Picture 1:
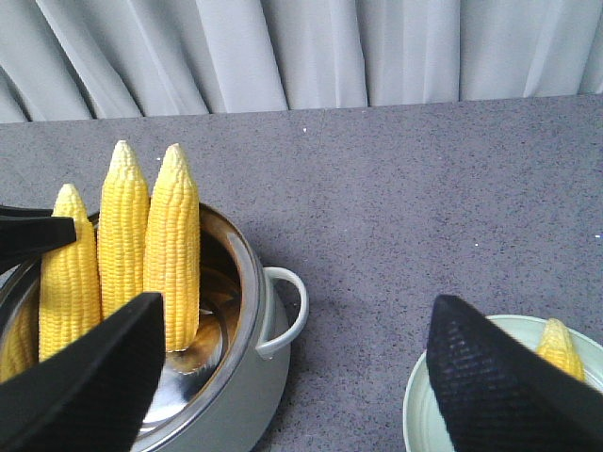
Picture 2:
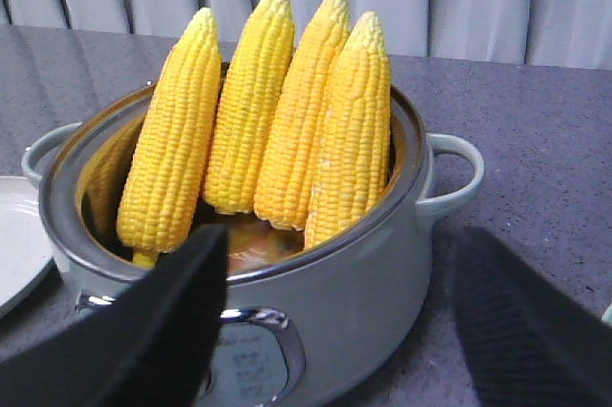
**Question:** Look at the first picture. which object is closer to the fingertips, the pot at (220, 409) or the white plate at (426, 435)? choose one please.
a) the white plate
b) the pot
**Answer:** b) the pot

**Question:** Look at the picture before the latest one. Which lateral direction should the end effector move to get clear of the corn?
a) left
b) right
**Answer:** b) right

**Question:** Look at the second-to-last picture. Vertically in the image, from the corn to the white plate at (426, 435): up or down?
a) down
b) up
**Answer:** a) down

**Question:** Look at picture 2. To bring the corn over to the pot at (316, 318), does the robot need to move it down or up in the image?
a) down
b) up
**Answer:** a) down

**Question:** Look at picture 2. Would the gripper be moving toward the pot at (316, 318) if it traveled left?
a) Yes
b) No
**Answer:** a) Yes

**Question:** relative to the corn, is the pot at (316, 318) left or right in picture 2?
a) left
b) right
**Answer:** b) right

